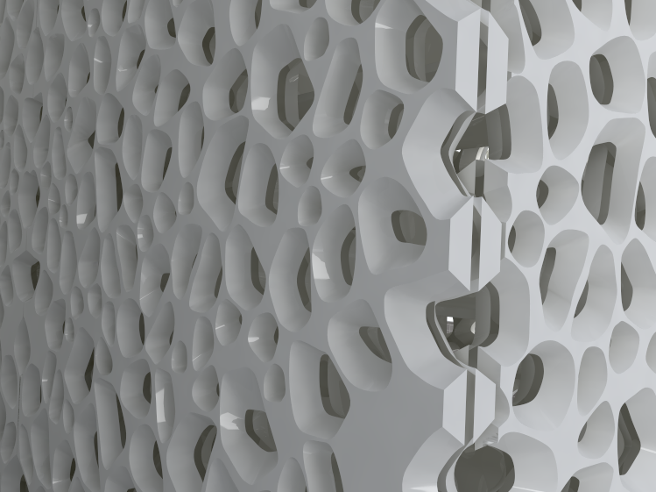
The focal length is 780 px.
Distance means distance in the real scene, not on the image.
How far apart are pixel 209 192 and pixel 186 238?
0.14 m

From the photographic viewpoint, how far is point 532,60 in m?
1.28

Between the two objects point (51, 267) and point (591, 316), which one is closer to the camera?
point (591, 316)

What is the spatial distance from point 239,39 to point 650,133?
0.88 metres

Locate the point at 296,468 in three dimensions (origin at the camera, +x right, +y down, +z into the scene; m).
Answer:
(-0.06, 0.43, 1.49)

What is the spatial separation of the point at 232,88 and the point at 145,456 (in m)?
0.97

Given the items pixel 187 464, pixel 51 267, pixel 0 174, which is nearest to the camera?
pixel 187 464

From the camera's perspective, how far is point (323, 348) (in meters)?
1.40

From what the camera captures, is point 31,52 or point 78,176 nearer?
point 78,176

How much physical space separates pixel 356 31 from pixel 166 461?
43.7 inches

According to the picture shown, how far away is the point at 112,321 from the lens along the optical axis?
2220 millimetres

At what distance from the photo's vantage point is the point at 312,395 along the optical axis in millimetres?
1482

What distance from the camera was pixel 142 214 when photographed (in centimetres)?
203

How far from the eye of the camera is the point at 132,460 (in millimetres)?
2030

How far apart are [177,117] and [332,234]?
66 centimetres

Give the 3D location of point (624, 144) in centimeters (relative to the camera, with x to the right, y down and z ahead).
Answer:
(59, -20, 152)

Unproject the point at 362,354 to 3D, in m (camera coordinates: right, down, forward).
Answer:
(0.06, 0.19, 1.37)

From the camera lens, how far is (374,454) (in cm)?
128

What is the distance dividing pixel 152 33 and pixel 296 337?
3.34 ft

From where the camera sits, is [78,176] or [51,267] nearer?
[78,176]

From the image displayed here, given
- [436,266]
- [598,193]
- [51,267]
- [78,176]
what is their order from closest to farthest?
1. [436,266]
2. [598,193]
3. [78,176]
4. [51,267]

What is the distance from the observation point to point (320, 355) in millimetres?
1487

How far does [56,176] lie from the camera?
2.57m
